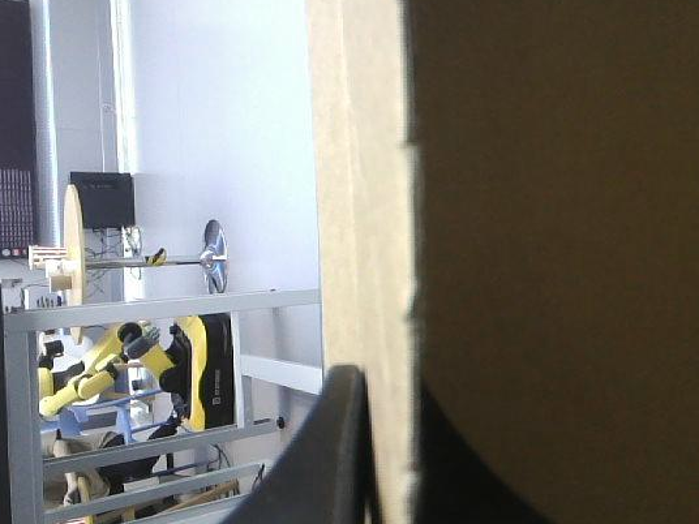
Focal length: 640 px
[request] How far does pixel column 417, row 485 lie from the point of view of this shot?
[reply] Looks like 78mm.
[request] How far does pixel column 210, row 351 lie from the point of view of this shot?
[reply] Looks like 2058mm.
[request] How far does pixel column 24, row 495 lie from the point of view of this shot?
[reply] Looks like 1128mm.
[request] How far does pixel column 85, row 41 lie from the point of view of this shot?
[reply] Looks like 3764mm.
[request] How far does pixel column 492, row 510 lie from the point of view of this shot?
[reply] Looks like 72mm.
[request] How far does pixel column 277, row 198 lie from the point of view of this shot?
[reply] Looks like 2125mm.
